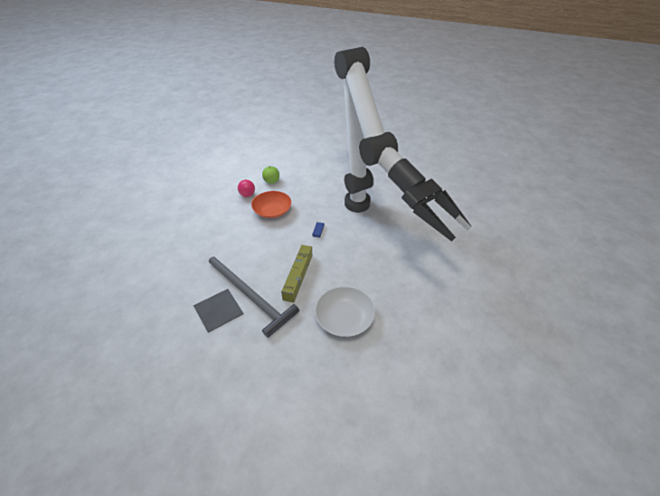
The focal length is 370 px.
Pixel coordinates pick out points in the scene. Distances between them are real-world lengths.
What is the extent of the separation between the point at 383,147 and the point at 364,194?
0.345 m

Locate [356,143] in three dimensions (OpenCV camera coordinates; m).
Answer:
(0.083, -0.323, 1.148)

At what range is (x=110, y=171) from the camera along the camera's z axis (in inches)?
57.78

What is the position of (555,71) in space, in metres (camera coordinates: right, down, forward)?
(1.328, -1.035, 2.178)

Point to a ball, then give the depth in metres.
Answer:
[246,188], 1.310 metres

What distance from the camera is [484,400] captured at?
83.8 centimetres

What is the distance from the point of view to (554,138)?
1647mm

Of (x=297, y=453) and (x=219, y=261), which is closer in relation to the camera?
(x=297, y=453)

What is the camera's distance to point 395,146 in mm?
947

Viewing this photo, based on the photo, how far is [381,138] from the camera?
0.938 m

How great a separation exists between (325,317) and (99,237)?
802 millimetres

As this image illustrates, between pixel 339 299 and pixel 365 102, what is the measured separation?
0.531 meters

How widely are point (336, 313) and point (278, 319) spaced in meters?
0.157

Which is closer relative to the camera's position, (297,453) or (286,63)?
(297,453)

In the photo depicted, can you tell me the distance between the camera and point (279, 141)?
1627mm

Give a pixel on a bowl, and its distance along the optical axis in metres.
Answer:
(344, 311), 1.003 metres

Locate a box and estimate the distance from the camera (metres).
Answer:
(297, 273), 1.047 metres

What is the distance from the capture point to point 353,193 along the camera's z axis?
123.3 cm

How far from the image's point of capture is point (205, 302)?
3.358 feet
